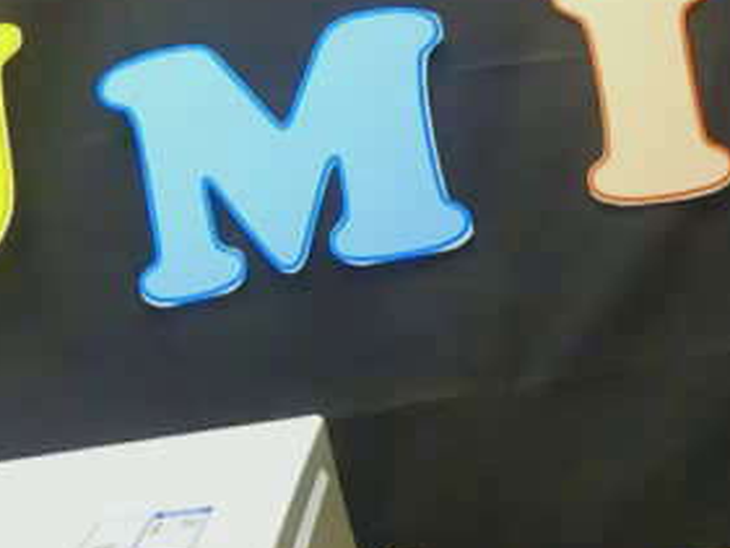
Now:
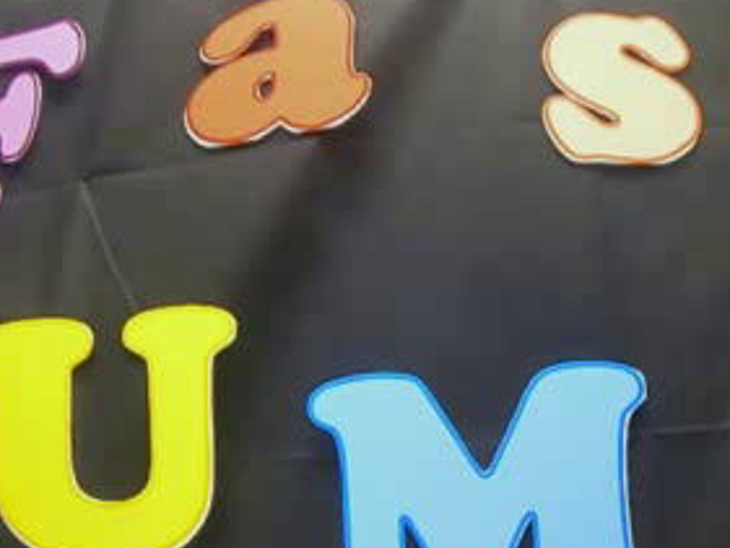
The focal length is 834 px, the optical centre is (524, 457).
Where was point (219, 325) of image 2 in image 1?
[5, 37]
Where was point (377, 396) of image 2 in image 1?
[168, 68]
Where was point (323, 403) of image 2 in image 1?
[114, 85]
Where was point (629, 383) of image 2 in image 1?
[425, 24]
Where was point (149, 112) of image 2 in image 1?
out of view
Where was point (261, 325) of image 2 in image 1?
[47, 31]
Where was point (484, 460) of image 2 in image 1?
[281, 113]
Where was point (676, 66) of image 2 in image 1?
out of view
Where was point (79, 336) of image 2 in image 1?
out of view
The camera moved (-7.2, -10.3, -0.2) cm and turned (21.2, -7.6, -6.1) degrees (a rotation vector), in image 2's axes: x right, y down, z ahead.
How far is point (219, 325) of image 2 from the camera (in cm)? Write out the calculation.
Same point in image 1: (5, 37)
Lens distortion: too large to triangulate
Depth by eye ≈ 87.2 cm
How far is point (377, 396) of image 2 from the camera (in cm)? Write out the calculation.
Same point in image 1: (168, 68)
Lens distortion: too large to triangulate
Depth by eye ≈ 87.2 cm
